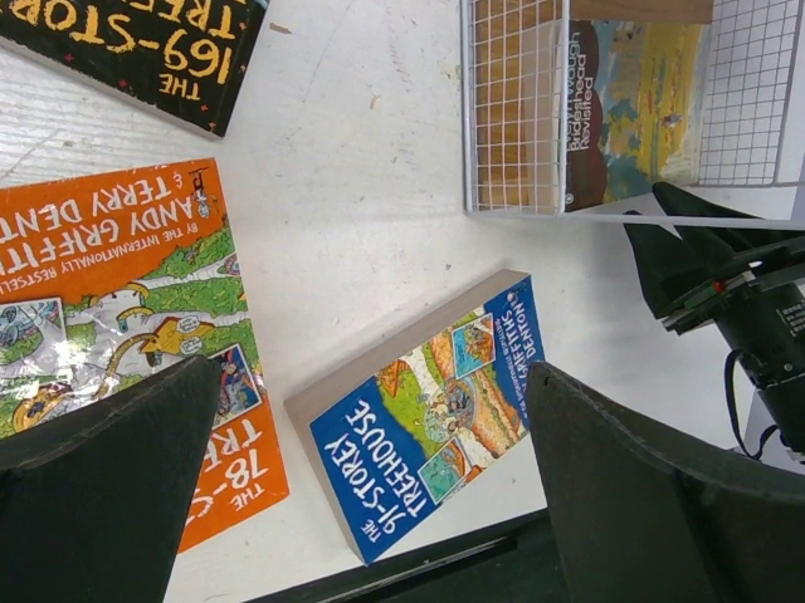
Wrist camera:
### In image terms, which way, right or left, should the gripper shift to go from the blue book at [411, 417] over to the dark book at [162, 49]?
left

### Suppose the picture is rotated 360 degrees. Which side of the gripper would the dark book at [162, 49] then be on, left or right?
left

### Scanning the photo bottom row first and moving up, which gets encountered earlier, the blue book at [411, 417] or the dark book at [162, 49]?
the blue book

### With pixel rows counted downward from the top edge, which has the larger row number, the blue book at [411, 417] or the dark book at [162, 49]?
the blue book

